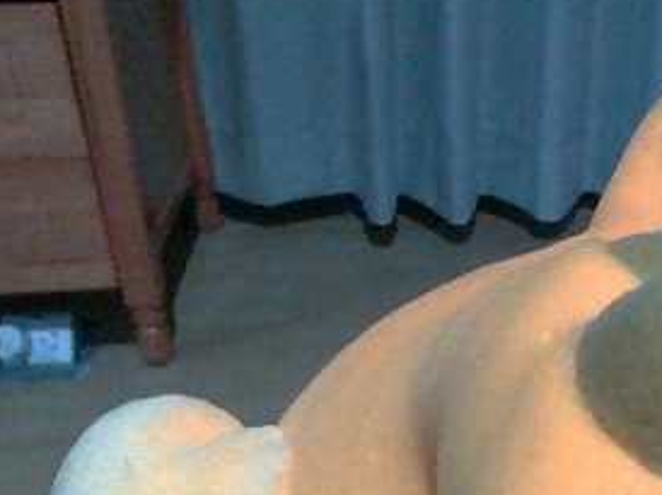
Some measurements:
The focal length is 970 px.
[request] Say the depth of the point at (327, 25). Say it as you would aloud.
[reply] four feet
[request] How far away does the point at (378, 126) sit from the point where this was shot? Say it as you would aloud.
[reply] four feet
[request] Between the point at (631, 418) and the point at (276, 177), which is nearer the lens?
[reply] the point at (631, 418)
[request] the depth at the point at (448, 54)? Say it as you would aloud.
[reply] four feet
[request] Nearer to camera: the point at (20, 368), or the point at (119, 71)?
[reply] the point at (119, 71)
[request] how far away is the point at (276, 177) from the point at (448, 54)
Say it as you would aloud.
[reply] one foot
